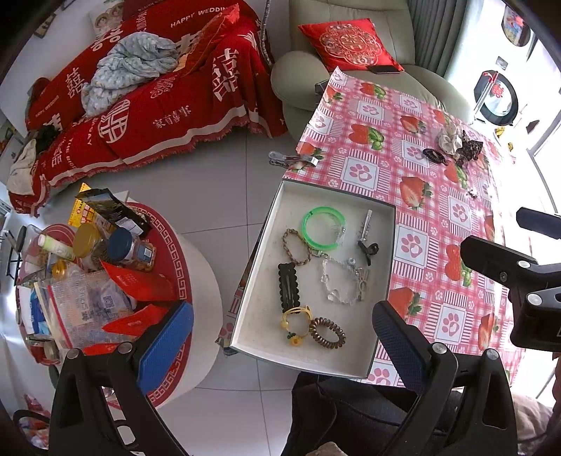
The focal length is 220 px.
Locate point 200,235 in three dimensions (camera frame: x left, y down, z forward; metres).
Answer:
(0.391, -0.021, 0.975)

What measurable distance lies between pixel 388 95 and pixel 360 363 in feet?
2.318

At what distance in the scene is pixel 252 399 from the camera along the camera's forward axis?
72.6 cm

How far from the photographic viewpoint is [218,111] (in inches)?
34.26

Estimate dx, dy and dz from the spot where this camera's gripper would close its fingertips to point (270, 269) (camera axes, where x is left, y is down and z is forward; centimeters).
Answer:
(2.0, 1.3, 21.5)

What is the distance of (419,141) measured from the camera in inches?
17.03

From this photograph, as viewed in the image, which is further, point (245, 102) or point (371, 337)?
point (245, 102)

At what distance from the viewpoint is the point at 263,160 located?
1097 millimetres

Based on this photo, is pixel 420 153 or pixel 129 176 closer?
pixel 420 153

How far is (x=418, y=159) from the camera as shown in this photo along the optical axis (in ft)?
1.356

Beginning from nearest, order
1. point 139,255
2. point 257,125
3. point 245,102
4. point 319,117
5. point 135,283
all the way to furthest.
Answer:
point 135,283
point 319,117
point 139,255
point 245,102
point 257,125

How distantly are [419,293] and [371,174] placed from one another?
0.250 m

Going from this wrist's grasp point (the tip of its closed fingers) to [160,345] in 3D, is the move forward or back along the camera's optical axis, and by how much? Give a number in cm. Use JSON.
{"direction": "back", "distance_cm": 5.7}

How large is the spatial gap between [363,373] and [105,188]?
649 mm

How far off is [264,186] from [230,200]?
18.4 cm

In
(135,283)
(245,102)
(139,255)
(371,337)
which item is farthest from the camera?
(245,102)

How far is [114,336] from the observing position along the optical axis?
0.377m

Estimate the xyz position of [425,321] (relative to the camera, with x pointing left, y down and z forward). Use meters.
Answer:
(-0.251, 0.143, 0.301)

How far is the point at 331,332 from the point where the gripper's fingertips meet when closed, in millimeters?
217

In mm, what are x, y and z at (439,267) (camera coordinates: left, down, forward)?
(-295, 51, 330)

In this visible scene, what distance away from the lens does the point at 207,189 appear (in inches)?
41.41

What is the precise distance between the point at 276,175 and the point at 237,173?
0.203m

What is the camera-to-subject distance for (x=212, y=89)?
0.768 metres

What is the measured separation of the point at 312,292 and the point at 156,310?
30.4cm

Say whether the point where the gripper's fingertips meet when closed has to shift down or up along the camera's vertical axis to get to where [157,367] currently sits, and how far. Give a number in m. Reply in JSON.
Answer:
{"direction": "down", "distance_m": 0.019}

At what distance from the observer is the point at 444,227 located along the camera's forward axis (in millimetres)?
355

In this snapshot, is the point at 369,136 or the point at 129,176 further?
the point at 129,176
